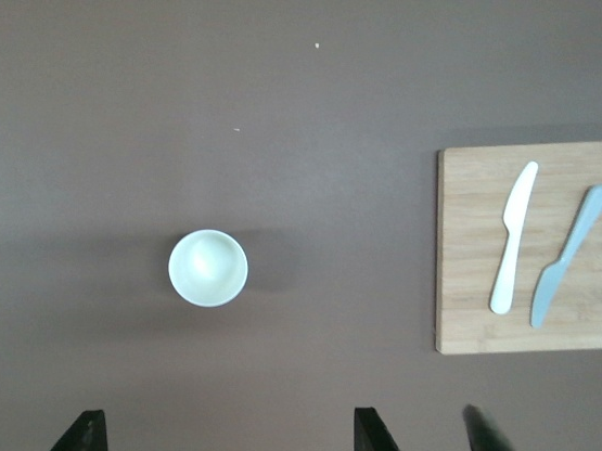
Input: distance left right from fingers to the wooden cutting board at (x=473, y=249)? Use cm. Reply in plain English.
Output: Just about 26.0 centimetres right.
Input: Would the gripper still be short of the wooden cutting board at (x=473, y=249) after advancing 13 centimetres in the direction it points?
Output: Yes
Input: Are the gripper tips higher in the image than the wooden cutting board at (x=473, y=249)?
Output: No.
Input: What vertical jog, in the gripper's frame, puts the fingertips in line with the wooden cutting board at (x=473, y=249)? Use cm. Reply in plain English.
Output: Target offset 3.7 centimetres up.
